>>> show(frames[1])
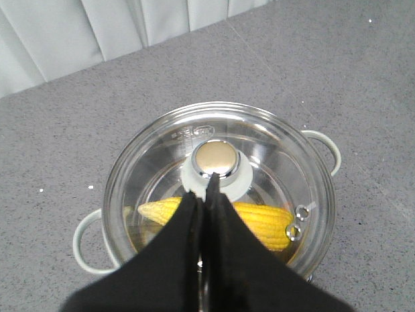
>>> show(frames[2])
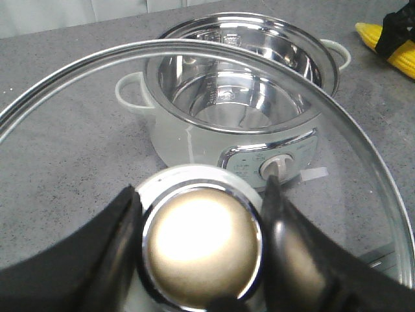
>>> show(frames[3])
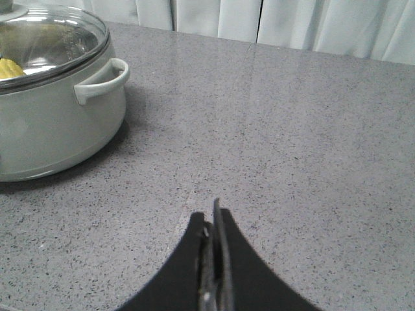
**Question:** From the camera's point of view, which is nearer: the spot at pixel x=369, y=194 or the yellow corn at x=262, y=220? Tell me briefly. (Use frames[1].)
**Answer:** That would be the yellow corn at x=262, y=220.

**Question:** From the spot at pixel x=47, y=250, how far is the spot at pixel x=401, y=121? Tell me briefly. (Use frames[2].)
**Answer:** The distance is about 56.9 cm.

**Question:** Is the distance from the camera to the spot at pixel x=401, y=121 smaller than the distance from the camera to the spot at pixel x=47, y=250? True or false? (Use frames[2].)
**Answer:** false

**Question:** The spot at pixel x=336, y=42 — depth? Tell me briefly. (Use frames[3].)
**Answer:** It's 67.9 cm away.

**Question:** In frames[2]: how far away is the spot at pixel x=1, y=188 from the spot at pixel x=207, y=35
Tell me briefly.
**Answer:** Somewhere around 35.7 cm.

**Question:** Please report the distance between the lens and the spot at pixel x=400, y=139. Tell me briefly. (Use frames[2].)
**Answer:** 49.4 cm from the camera.

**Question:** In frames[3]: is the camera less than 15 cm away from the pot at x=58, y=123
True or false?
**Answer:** false

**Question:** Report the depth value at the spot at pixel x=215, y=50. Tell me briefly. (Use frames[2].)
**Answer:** That's 19.5 cm.

